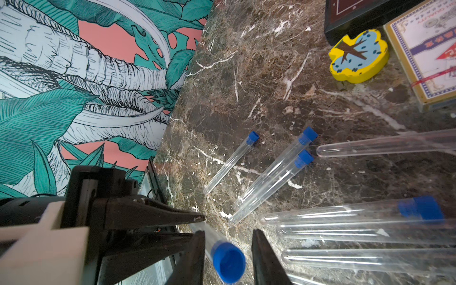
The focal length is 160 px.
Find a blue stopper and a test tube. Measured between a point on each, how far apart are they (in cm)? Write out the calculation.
Blue stopper: pixel (228, 258), depth ≈ 8.6 cm
Test tube: pixel (246, 145), depth ≈ 28.2 cm
Offset across the image ≈ 6.7 cm
Depth offset = 28.2 - 8.6 = 19.6 cm
Distance = sqrt(offset across the image^2 + depth offset^2) = sqrt(6.7^2 + 19.6^2) = 20.7 cm
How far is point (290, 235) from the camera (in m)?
0.193
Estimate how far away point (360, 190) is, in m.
0.156
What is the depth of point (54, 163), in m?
0.535
